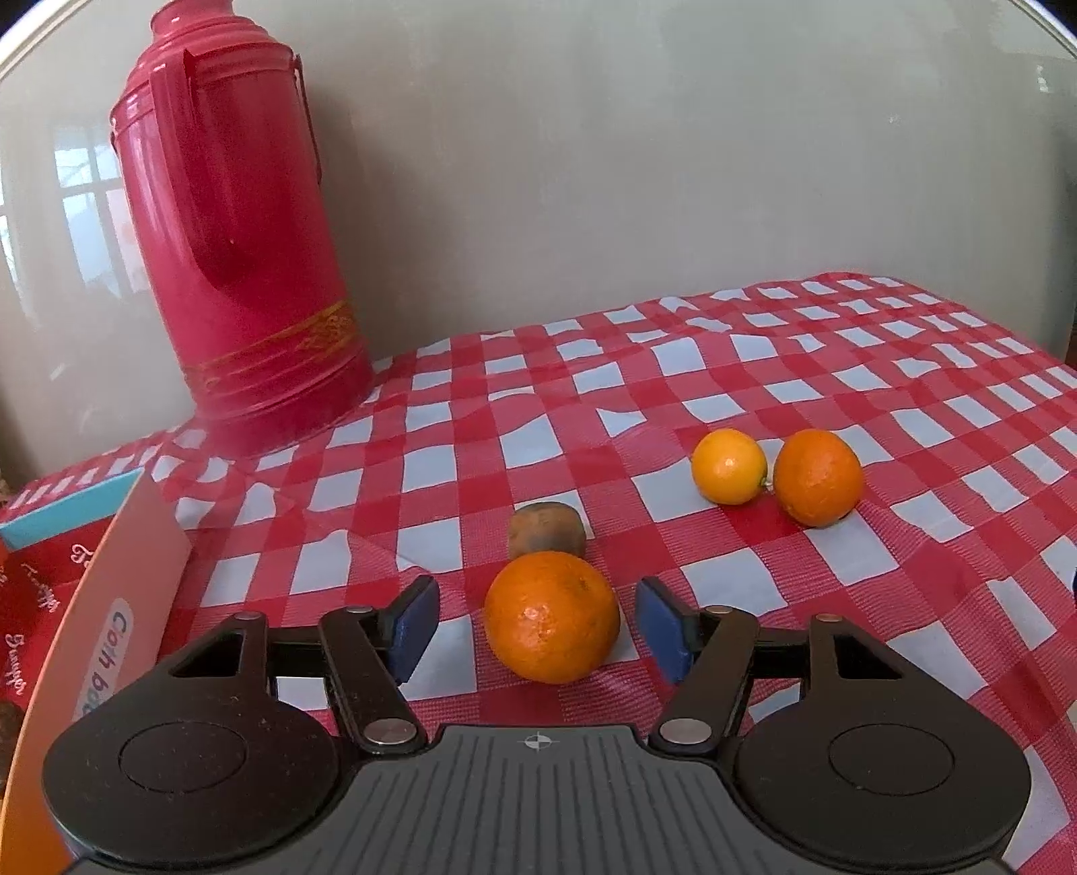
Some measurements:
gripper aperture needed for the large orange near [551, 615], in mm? Just about 39 millimeters.
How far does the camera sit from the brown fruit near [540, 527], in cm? Around 17.4 centimeters.
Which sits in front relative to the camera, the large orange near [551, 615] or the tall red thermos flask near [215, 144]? That would be the large orange.
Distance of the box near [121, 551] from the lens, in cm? Roughly 16.4 centimeters.
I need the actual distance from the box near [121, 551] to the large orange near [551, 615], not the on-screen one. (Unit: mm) It's about 191 millimeters.
